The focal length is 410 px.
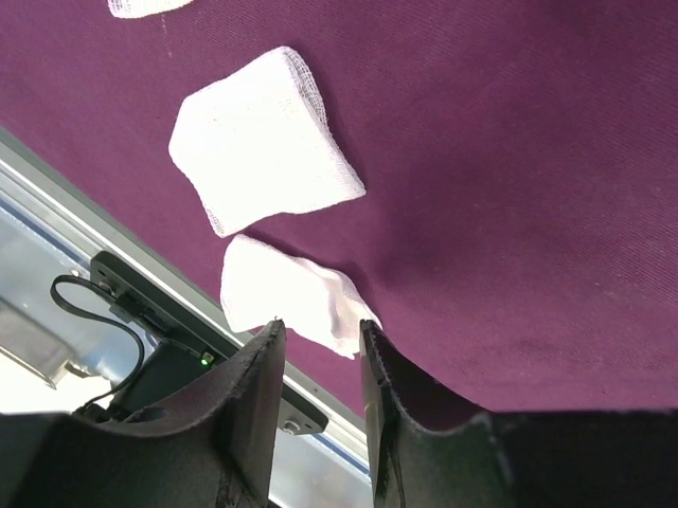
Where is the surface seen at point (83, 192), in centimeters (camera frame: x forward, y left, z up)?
(22.4, 14.4, 3.6)

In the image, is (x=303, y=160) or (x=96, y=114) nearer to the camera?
(x=303, y=160)

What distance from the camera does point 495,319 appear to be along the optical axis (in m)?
0.146

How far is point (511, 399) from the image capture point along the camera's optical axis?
0.576ft

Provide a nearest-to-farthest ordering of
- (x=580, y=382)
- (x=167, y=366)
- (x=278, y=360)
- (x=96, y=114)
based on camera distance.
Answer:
(x=278, y=360), (x=580, y=382), (x=96, y=114), (x=167, y=366)

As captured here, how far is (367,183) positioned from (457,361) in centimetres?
9.0

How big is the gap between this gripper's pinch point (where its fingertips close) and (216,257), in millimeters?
85

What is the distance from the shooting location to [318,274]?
17.1 cm

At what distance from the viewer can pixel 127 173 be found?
0.627ft

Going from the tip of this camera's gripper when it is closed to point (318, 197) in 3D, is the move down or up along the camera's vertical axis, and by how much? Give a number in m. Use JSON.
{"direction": "up", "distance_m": 0.044}

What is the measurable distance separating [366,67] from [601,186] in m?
0.064

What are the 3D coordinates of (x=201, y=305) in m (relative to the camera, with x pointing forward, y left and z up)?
(0.285, 0.100, -0.033)

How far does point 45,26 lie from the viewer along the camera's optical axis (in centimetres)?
14.7

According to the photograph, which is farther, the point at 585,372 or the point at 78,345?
the point at 78,345

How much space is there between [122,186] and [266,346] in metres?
0.138

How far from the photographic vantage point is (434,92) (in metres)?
0.100

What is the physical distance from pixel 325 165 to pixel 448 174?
0.122ft

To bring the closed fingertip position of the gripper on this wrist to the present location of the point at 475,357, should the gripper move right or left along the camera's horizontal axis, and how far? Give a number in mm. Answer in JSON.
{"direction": "right", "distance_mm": 60}

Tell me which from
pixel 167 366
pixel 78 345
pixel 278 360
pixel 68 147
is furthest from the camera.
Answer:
pixel 78 345

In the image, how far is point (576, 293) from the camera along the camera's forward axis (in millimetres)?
121

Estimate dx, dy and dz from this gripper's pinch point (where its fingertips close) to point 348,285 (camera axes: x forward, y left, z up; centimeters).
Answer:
(1.9, -0.9, 1.3)

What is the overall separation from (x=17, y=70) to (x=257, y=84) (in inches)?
5.14

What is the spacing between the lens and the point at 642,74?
0.078m

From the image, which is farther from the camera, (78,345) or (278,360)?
(78,345)

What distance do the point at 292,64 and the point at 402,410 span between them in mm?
89

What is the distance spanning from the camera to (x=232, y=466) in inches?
2.88

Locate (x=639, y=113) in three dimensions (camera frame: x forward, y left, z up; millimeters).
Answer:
(83, -60, 29)
